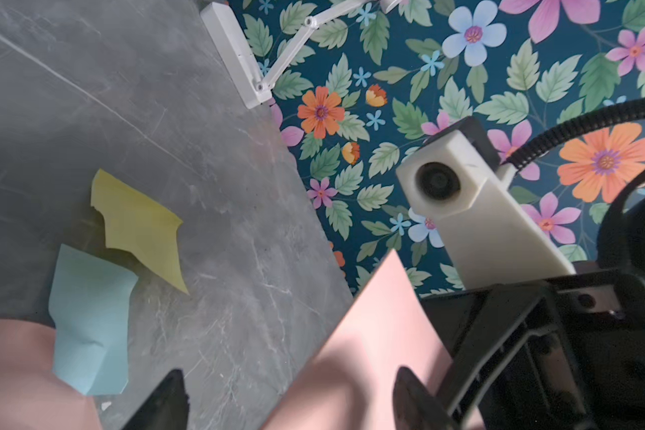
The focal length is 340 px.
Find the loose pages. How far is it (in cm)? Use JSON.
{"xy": [91, 322], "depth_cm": 19.7}
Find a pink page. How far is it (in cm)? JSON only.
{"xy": [357, 360], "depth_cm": 9.6}
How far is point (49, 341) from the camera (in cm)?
17.4
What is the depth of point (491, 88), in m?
0.56
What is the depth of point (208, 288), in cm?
29.4
